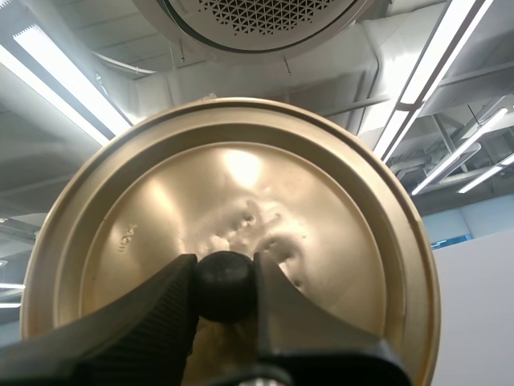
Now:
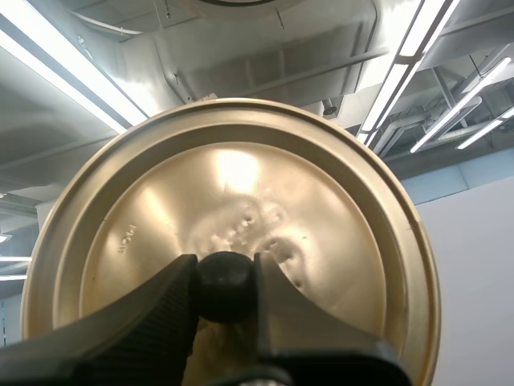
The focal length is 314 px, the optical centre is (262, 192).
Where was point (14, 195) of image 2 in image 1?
[15, 221]
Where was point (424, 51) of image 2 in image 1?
[424, 100]
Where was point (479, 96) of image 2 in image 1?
[478, 142]
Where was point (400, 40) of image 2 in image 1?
[401, 89]
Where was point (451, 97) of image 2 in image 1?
[451, 143]
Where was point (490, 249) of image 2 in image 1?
[494, 302]
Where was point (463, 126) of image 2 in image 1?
[464, 171]
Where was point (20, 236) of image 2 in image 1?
[16, 261]
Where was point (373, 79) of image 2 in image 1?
[375, 123]
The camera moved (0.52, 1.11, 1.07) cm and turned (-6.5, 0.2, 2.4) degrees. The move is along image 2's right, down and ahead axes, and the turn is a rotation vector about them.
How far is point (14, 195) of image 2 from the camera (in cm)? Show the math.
Match in image 1: (15, 221)
Lens distortion: small
With the camera's turn undone = (15, 221) rotated by (6.5, -0.2, -2.4) degrees = (15, 196)
Parallax in x = 15 − 14 = 1 px, too small to triangulate
Depth ≈ 433.1 cm
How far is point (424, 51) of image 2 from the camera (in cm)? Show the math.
Match in image 1: (424, 100)
Lens distortion: small
With the camera's turn undone = (424, 100) rotated by (6.5, -0.2, -2.4) degrees = (425, 53)
Parallax in y = 53 − 51 = 2 px, too small to triangulate
Depth ≈ 207.8 cm
